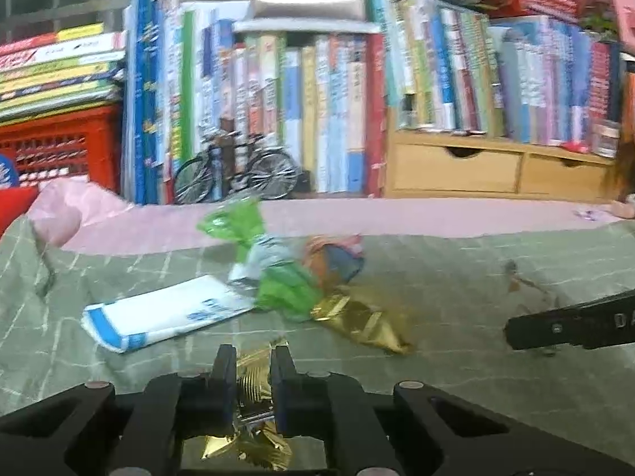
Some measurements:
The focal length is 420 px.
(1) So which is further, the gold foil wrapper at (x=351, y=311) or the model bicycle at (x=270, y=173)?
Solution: The model bicycle
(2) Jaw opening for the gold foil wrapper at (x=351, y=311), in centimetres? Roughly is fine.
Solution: About 3 cm
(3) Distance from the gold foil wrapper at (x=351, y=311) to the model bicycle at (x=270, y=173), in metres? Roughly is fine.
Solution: About 0.33 m
